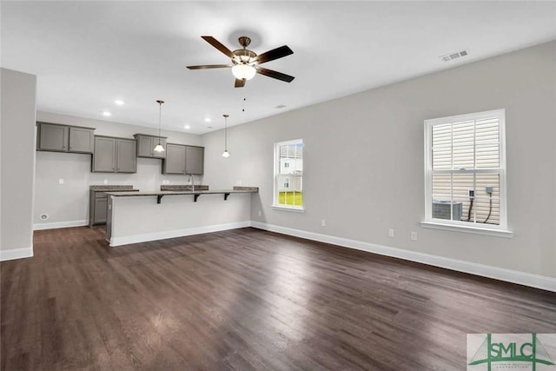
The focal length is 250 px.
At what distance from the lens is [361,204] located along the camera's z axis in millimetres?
4457

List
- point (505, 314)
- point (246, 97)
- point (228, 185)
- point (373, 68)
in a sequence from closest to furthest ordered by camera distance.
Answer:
point (505, 314), point (373, 68), point (246, 97), point (228, 185)

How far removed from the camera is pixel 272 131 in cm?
614

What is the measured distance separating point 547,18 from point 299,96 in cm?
319

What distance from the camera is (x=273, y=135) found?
6.12m

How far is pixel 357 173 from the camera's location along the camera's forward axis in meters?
4.52

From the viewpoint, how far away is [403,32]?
8.82 ft

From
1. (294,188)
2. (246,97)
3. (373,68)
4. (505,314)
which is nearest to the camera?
(505,314)

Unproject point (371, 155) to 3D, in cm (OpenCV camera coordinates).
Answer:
(161, -52, 434)

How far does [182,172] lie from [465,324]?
769 centimetres

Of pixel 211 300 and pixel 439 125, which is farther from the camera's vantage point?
pixel 439 125

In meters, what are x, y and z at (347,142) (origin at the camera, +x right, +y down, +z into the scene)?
(1.29, -0.80, 4.67)

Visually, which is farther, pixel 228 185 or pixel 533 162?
pixel 228 185

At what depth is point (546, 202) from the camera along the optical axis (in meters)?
2.83

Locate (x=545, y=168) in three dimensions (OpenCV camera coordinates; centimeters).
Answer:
(301, -19, 285)

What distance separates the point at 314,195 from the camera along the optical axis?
5.21 meters

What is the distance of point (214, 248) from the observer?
456 cm

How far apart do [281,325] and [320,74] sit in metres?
3.33

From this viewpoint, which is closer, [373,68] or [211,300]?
[211,300]

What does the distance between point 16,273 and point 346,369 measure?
13.3ft

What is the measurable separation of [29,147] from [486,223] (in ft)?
21.7

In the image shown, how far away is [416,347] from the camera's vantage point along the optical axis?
1.84 metres

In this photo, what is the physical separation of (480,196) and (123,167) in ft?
25.7
